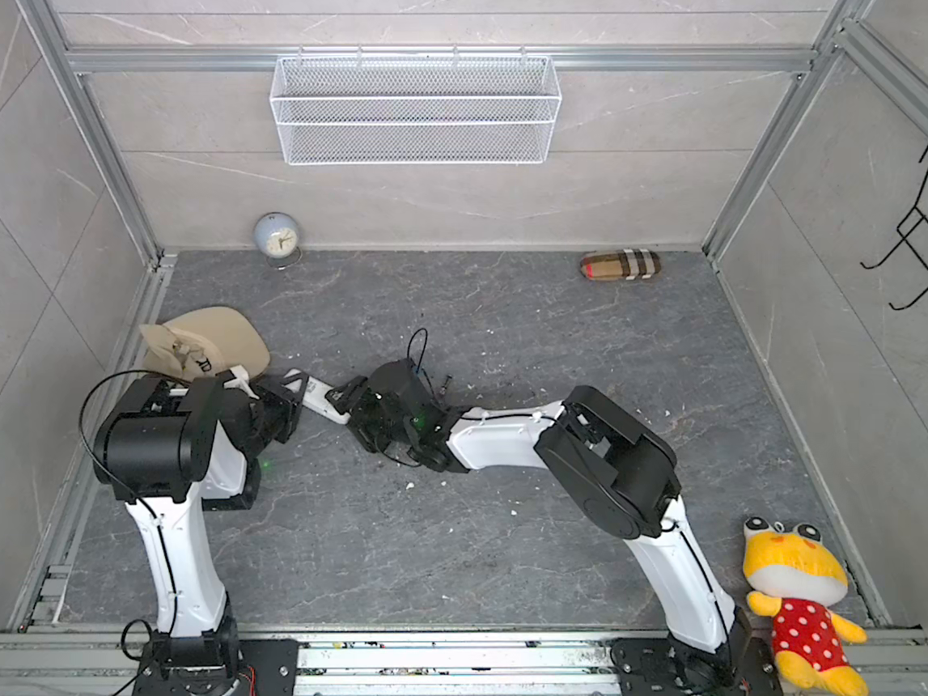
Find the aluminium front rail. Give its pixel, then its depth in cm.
(1, 669), 76.3 cm
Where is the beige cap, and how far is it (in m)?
(187, 345), 1.043 m
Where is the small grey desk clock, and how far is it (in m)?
(276, 235), 1.159 m
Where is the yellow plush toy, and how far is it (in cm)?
(795, 579), 76.4 cm
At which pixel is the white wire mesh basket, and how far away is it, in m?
(317, 120), 0.953 m
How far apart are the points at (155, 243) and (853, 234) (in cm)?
126.0
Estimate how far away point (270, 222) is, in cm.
115.6
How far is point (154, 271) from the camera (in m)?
1.251
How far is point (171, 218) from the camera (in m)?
1.205
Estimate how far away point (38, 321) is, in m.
0.899
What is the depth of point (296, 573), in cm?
83.3
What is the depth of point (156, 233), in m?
1.230
